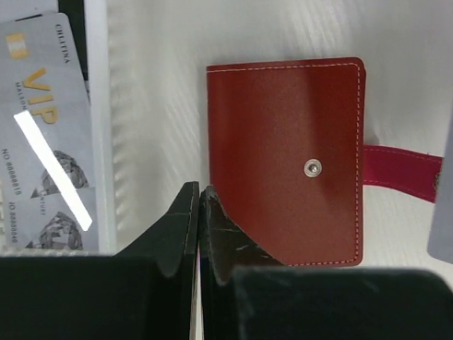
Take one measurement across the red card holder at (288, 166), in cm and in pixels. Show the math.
Physical size ≈ 10.8 cm
Edges: (209, 168), (436, 157)
Size in the image = √((436 − 209)² + (168 − 157)²) = 227 px
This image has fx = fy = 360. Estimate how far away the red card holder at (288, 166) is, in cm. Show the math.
Depth = focal length × physical size ÷ size in the image = 360 × 10.8 ÷ 227 = 17.1 cm
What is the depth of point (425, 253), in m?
0.200
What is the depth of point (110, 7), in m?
0.174
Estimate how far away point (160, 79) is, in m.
0.180
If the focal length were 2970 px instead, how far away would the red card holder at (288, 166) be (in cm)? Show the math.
Depth = focal length × physical size ÷ size in the image = 2970 × 10.8 ÷ 227 = 141.3 cm
